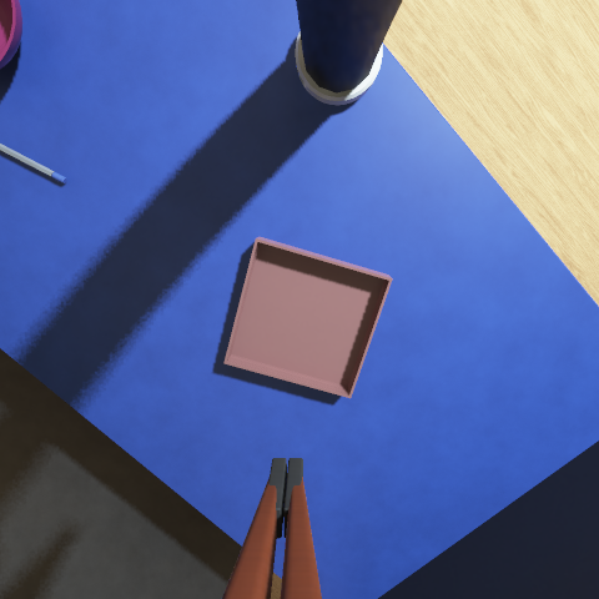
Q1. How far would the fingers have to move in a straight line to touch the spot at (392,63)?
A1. 42.2 centimeters

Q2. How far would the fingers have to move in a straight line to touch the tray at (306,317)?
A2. 32.5 centimeters

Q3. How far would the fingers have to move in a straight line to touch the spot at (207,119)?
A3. 39.7 centimeters

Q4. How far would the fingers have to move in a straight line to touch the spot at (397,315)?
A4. 34.7 centimeters

